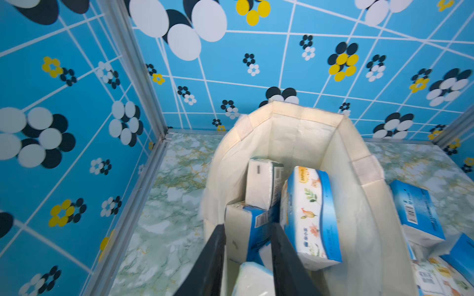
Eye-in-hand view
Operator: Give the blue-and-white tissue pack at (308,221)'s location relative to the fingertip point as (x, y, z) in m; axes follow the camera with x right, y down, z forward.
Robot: (0.096, 0.066, 0.154)
